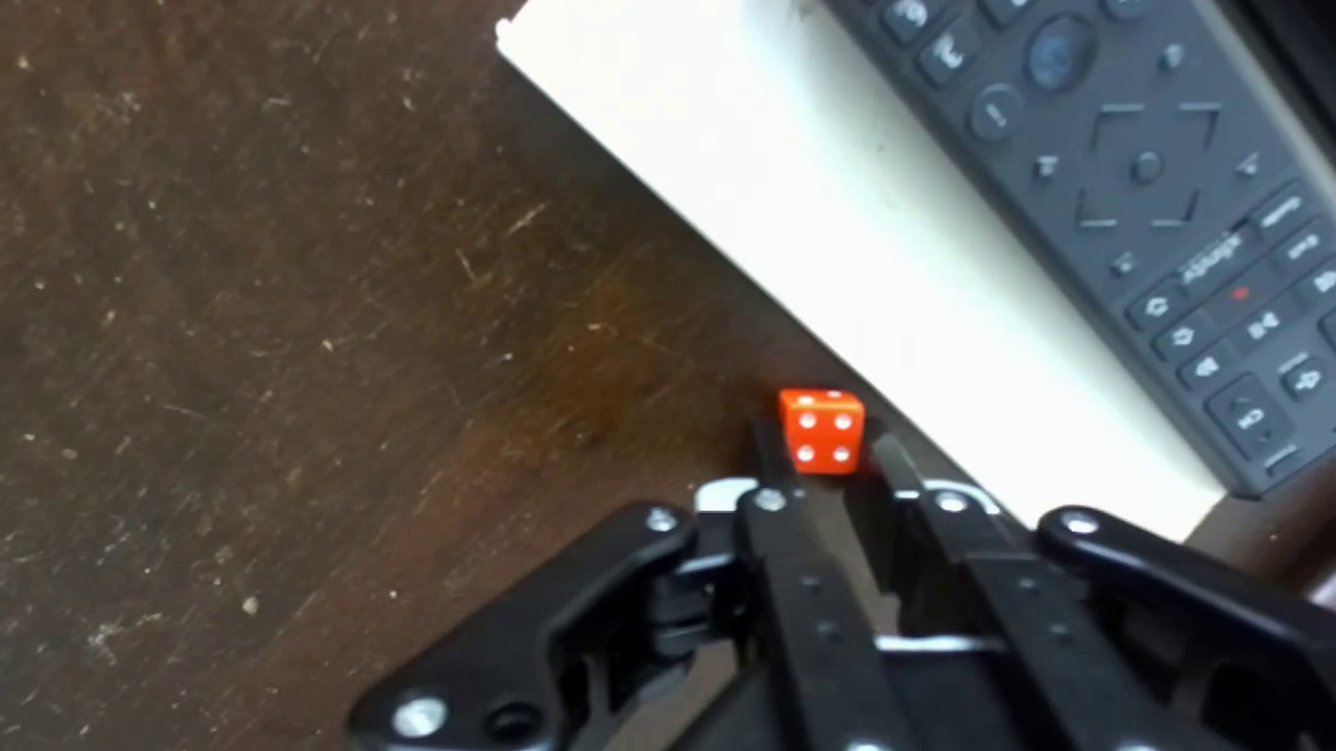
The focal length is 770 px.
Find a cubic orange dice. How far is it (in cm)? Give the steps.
Pixel: (824, 432)
Edges: (782, 432), (864, 432)
Span in pixels = 864 - 782 = 82 px
True span ≈ 1.7 cm
Distance = focal length · true span / span in pixels = 770 · 1.7 / 82 = 16.0 cm
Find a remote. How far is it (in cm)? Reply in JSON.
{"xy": [1159, 231], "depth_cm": 14.2}
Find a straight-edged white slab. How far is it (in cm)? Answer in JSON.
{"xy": [899, 260], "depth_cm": 16.4}
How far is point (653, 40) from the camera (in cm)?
14.9
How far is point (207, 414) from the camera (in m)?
0.156
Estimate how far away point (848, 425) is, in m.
0.160
